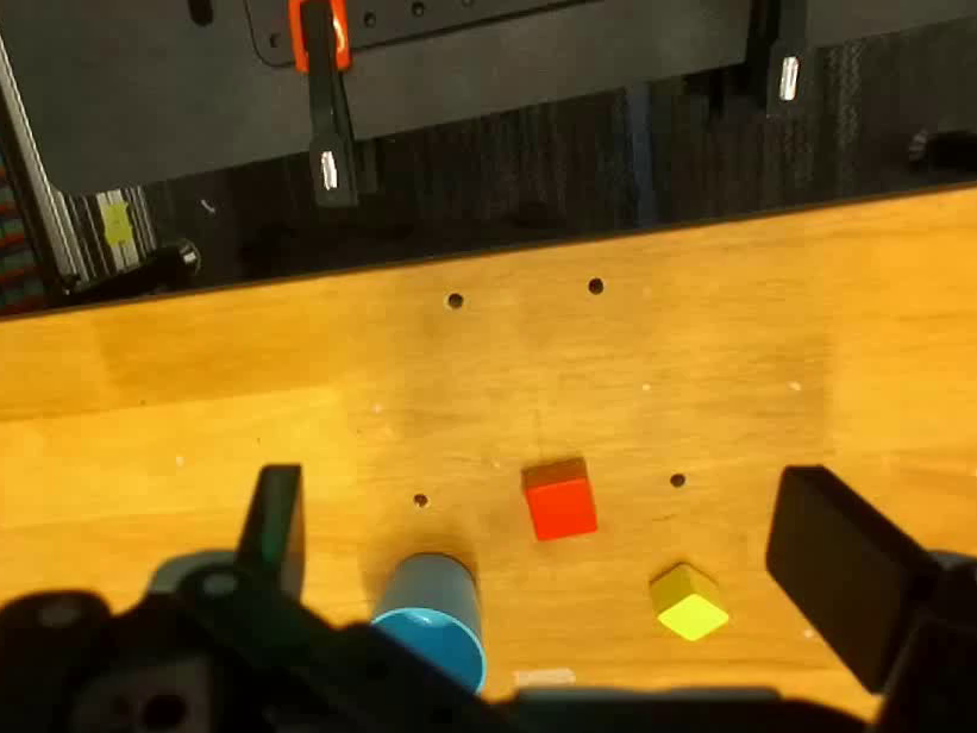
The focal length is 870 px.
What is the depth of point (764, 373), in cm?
50.2
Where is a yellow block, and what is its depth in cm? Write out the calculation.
Location: (690, 603)
Opposite edges: (668, 567), (703, 637)
Span in pixels = √((703 − 668)² + (637 − 567)²) = 78 px
Real span ≈ 4.6 cm
Distance from the camera = focal length × real span ÷ span in pixels = 870 × 4.6 ÷ 78 = 51.3 cm
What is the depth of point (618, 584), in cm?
56.3
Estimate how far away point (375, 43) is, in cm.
48.4
